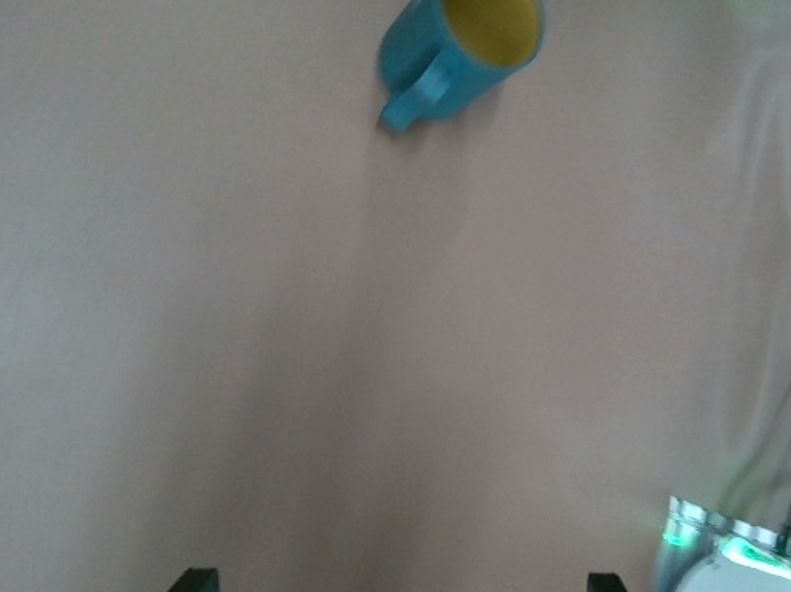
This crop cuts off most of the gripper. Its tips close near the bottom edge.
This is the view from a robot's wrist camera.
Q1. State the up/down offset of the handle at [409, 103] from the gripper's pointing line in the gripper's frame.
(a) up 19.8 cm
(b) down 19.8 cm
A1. a

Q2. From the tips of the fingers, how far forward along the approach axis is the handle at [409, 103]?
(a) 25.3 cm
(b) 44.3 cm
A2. a

